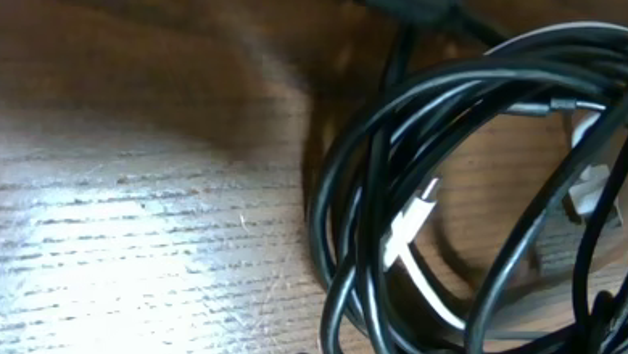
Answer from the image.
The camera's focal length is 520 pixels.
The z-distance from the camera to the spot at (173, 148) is 115 millimetres.
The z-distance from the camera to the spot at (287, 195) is 129 millimetres.
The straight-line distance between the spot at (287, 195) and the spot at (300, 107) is 22 millimetres.
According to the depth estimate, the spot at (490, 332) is 176 millimetres from the camera.
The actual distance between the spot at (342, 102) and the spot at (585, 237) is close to 95 millimetres.
